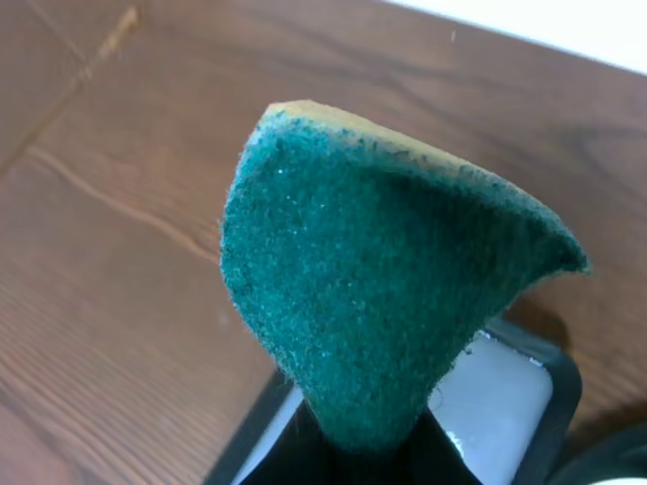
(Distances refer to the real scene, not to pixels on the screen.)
How distant is the spot at pixel <131, 204> from the spot at pixel <301, 205>? Roughly is fine. Tell me briefly.
17 in or so.

For this image, determine the depth of the spot at pixel <635, 228>. Roughly is fine. Answer in a sentence.
It's roughly 13 in from the lens.

nearer the camera? the spot at pixel <347, 441> or the spot at pixel <572, 352>
Tell me briefly.
The spot at pixel <347, 441>.

Verify: the spot at pixel <131, 204> has smaller depth from the camera than the spot at pixel <498, 408>.
No

the depth at the spot at pixel <250, 426>? Roughly is fine. Answer in a sentence.
That's 13 in.

